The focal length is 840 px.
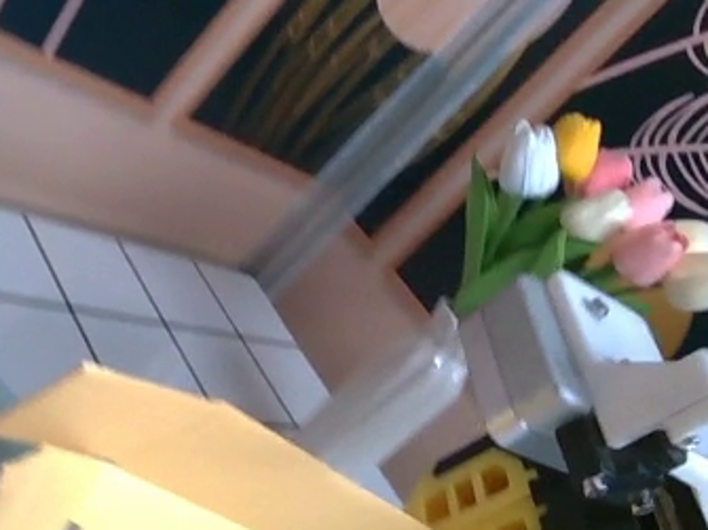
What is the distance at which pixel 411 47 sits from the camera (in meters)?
0.821

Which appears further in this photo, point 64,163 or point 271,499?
point 64,163

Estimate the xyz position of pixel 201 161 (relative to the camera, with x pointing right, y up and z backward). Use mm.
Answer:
(-140, 94, -757)

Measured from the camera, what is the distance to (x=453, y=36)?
843 mm

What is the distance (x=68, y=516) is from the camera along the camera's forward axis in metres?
0.195

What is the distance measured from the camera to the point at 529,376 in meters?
0.208

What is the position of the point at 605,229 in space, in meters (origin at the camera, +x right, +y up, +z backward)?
(0.151, 0.021, -0.529)

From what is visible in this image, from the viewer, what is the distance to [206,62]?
0.677m

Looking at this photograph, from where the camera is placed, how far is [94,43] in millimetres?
597

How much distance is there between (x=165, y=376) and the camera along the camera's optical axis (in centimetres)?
60.7

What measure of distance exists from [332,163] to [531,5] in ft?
0.797

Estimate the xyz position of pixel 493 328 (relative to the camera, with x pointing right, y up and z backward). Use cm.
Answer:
(3.6, -1.7, -22.3)

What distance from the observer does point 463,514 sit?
0.894 ft

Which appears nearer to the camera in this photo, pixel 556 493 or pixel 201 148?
pixel 556 493

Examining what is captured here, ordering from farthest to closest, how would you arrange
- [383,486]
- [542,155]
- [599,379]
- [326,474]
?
1. [383,486]
2. [542,155]
3. [326,474]
4. [599,379]

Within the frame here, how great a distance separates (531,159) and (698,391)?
0.334m

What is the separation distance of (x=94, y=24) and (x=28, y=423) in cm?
46.9

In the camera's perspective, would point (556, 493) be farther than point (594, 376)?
Yes

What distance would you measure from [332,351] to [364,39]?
1.046 ft

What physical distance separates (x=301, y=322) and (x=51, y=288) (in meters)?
0.373

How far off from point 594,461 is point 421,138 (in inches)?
27.35

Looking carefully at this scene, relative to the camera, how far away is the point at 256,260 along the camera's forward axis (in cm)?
91.6

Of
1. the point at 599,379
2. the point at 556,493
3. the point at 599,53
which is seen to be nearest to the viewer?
the point at 599,379
